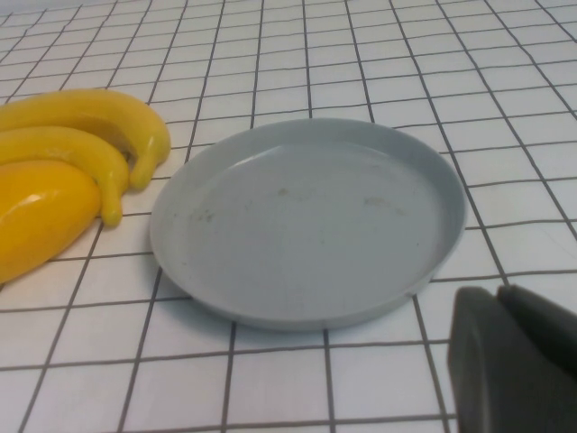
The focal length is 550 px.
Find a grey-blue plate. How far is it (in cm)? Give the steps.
Position in the image: (311, 221)
Endpoints: (150, 232), (464, 217)
Span in pixels = sqrt((464 - 150)^2 + (232 - 217)^2) = 314 px
Real span ≈ 18.8 cm
Distance = focal length * real span / span in pixels = 550 * 18.8 / 314 = 32.9 cm
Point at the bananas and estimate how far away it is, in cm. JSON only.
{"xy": [82, 114], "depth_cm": 43.8}
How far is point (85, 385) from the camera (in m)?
0.279
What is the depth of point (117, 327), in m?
0.306
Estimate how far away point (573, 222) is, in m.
0.327
